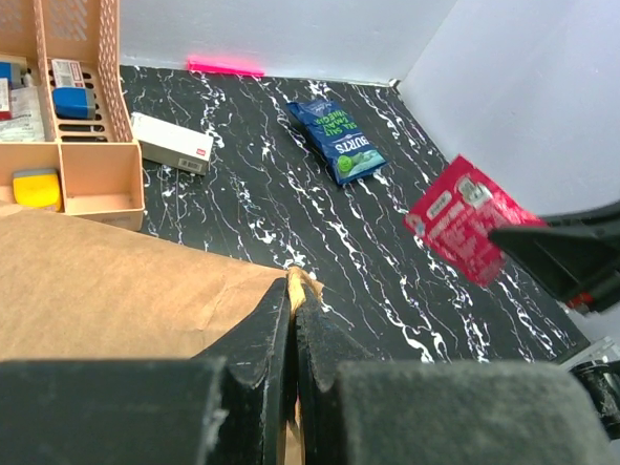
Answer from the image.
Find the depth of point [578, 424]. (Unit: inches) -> 1.2in
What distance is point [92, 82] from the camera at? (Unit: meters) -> 0.607m
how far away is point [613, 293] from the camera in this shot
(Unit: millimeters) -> 317mm
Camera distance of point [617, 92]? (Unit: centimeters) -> 70.7cm
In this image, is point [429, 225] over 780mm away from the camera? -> no
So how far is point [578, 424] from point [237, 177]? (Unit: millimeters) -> 625mm
